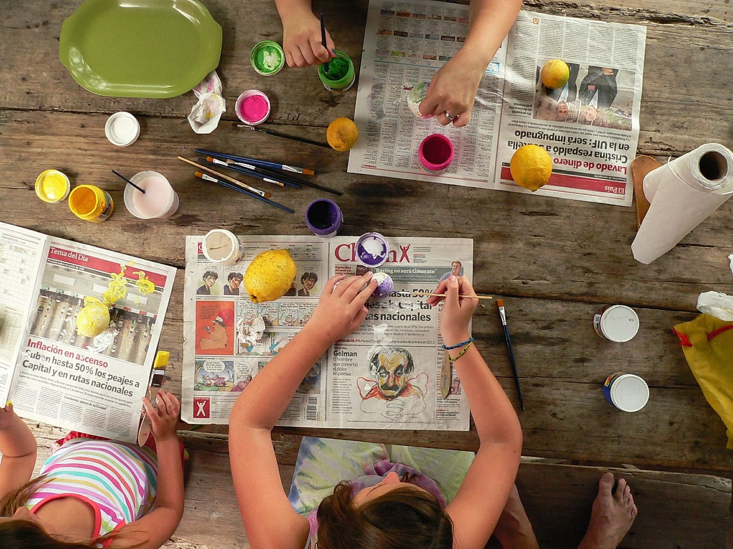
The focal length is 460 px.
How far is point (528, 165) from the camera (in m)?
1.14
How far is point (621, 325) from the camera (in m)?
1.18
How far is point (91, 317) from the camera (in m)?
1.20
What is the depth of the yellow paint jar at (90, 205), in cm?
122.7
